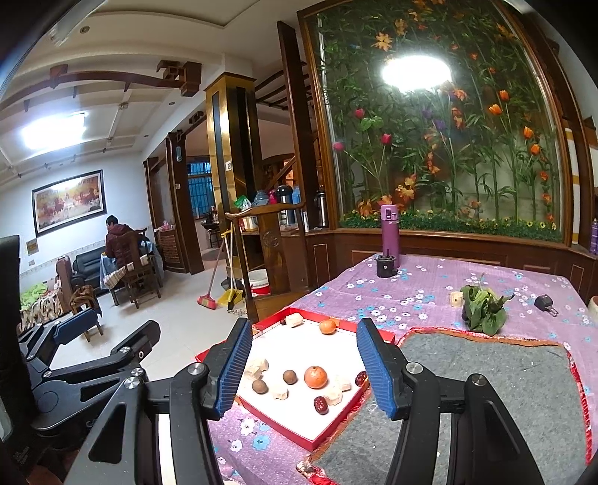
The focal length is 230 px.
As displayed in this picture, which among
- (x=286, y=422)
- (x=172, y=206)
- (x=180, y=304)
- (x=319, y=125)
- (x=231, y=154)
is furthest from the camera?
(x=172, y=206)

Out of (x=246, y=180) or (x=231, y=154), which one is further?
(x=246, y=180)

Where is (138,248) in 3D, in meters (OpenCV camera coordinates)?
(-2.165, -0.228, 2.511)

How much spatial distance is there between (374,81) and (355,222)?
1.128 m

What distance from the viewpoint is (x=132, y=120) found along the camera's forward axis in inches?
97.55

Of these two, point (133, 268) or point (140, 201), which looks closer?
point (133, 268)

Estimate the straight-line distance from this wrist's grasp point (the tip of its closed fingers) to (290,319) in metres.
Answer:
0.379

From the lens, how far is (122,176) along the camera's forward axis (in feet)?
11.468

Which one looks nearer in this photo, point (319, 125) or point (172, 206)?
point (319, 125)

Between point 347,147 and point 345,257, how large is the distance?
2.801 feet

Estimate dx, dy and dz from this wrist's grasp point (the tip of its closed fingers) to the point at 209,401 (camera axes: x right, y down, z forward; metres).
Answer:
(-0.033, 0.010, -0.065)

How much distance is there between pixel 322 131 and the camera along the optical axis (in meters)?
1.539

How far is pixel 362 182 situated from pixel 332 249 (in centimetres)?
57.1

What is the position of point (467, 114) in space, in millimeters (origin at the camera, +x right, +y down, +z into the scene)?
(1050, -957, 928)

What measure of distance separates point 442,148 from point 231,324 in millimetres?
2183

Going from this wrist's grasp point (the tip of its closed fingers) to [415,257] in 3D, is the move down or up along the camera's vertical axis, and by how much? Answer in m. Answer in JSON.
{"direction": "up", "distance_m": 0.071}

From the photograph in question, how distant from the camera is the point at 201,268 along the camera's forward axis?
3709mm

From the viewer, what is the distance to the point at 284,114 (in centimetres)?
417.9

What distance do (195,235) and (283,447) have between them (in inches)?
153.96

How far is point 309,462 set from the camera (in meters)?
0.185

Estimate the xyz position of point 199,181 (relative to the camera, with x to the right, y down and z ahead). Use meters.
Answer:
(-2.343, -1.948, 4.673)

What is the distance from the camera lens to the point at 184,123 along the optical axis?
9.027ft

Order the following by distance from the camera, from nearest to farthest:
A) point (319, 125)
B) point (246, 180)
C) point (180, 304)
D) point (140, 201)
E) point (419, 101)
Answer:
1. point (419, 101)
2. point (319, 125)
3. point (246, 180)
4. point (180, 304)
5. point (140, 201)

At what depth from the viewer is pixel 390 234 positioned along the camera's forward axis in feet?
2.445

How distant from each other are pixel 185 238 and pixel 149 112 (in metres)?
2.318

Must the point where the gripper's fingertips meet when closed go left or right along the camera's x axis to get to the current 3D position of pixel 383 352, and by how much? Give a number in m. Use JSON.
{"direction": "right", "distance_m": 0.034}

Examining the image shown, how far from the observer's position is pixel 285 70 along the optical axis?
1.476 m
